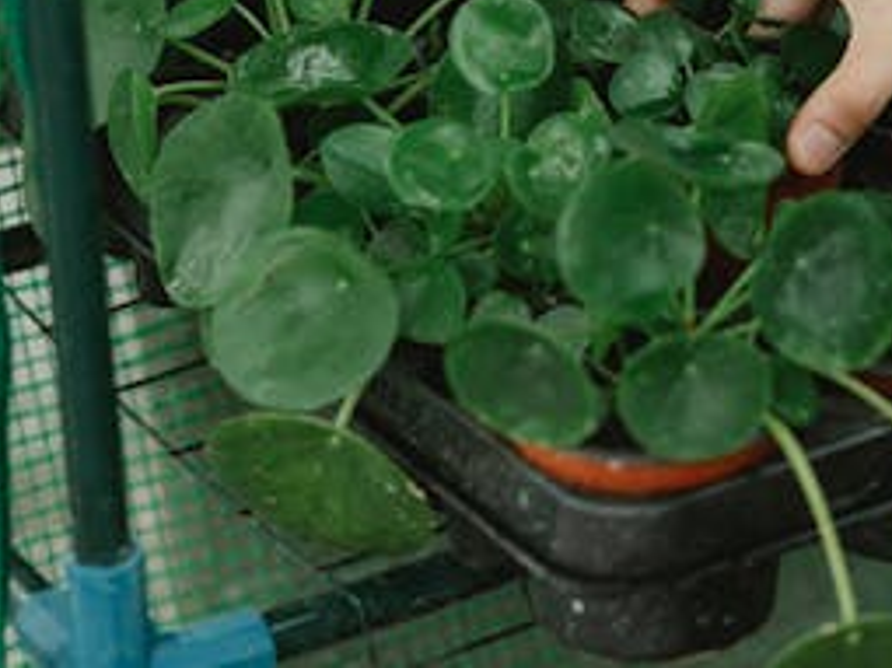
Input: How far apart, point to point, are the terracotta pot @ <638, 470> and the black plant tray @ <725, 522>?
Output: Approximately 3.6 cm.
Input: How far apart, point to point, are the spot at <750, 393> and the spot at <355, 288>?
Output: Approximately 14.3 cm.
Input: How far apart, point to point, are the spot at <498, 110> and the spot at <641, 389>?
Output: Approximately 18.0 cm.
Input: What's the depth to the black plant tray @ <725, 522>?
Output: I'd estimate 125.4 cm.
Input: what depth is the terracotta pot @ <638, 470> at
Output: About 123.9 cm.
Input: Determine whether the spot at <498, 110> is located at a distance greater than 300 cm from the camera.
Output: nope
